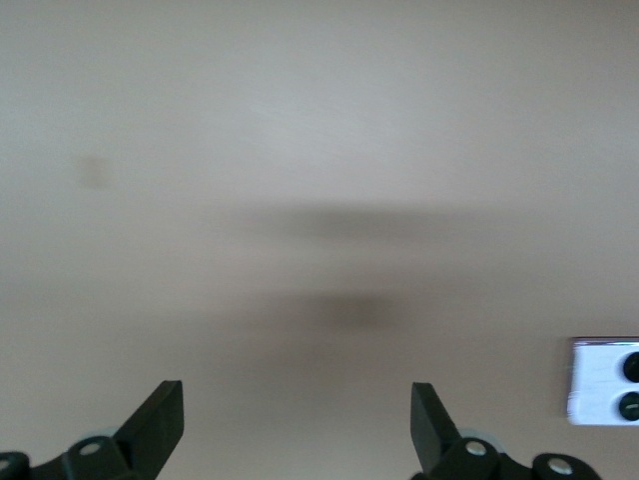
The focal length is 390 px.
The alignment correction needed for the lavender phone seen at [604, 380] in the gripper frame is 11.1 inches right and 3.4 inches down.
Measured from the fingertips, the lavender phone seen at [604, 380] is 14.1 inches away.
